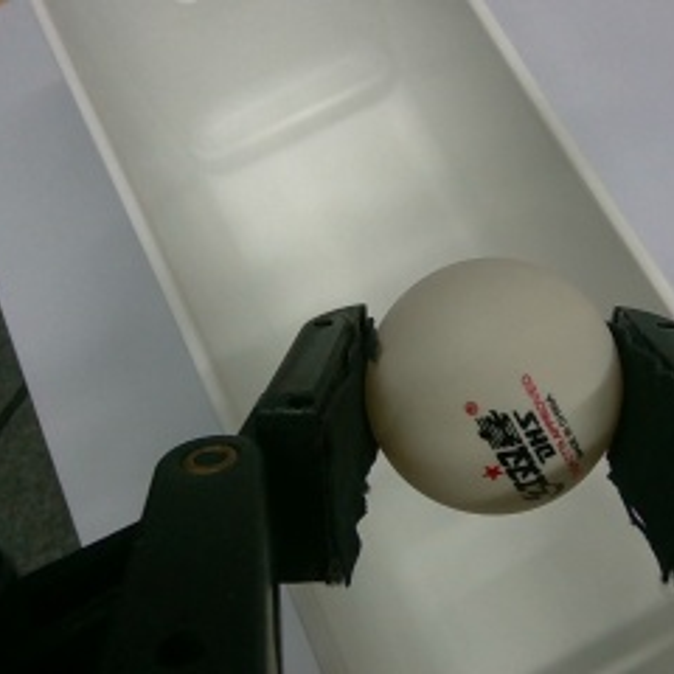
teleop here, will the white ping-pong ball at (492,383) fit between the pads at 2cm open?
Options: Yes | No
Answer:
No
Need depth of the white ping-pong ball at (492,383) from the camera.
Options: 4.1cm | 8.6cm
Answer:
8.6cm
